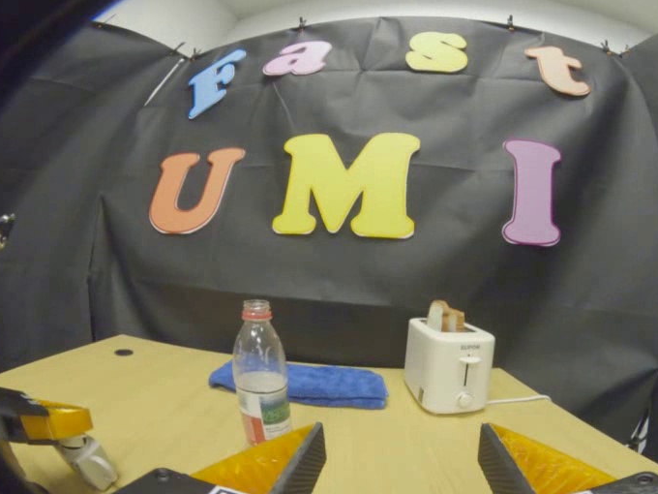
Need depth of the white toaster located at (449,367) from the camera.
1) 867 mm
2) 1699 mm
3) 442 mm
3
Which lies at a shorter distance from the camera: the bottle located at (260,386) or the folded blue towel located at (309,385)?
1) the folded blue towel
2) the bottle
2
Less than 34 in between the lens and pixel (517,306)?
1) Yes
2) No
1
